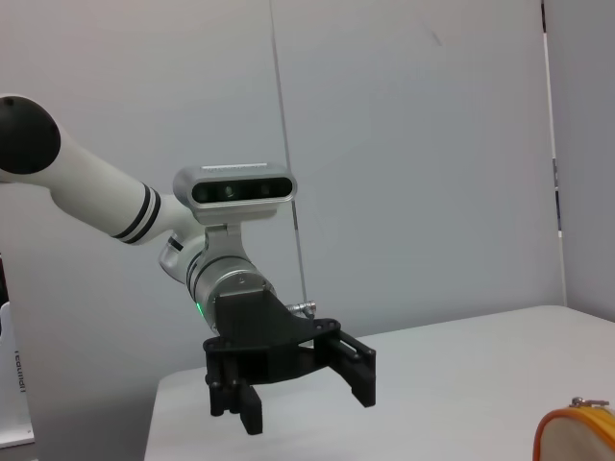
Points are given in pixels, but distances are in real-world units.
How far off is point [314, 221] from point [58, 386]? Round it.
About 43 cm
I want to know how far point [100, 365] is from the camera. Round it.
About 84 cm
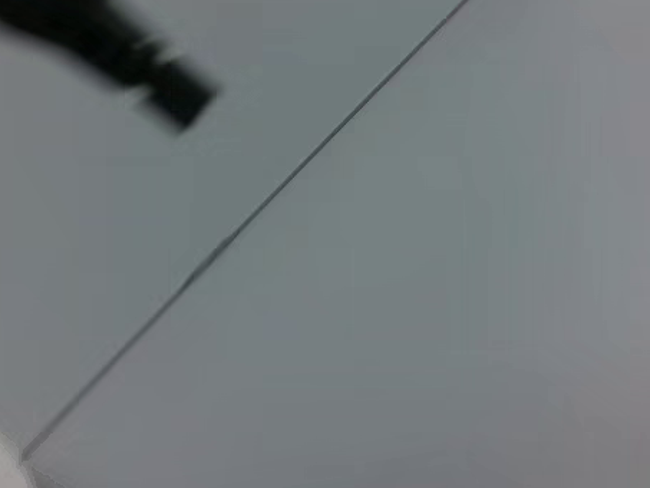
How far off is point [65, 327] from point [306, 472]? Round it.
About 22 cm
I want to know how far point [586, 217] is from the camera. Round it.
About 60 cm
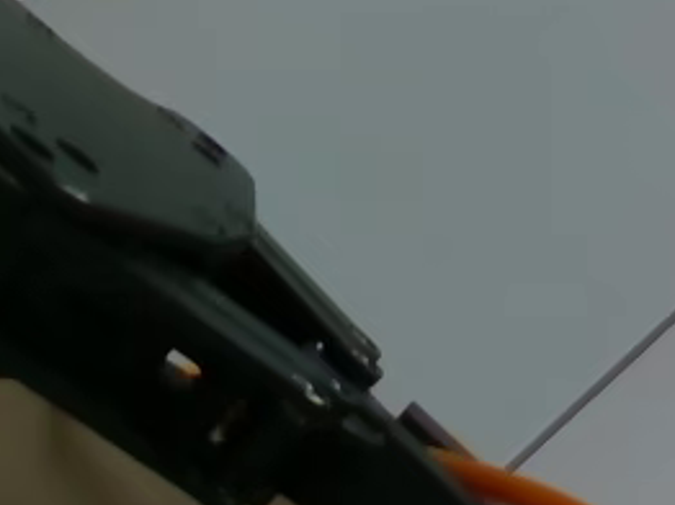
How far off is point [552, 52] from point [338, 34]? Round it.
About 11 cm
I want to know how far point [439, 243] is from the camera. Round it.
About 66 cm
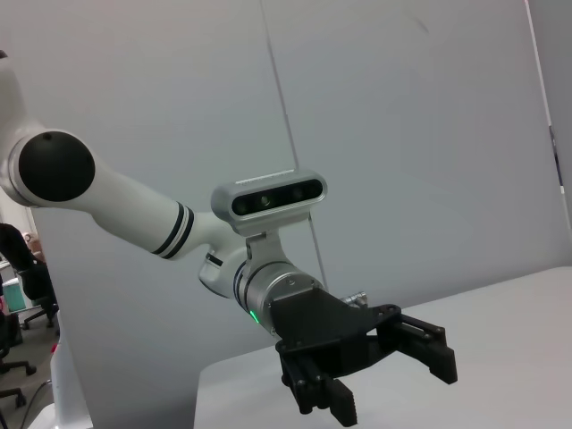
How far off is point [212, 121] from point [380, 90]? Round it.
About 27 cm
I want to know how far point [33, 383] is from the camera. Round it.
About 285 cm
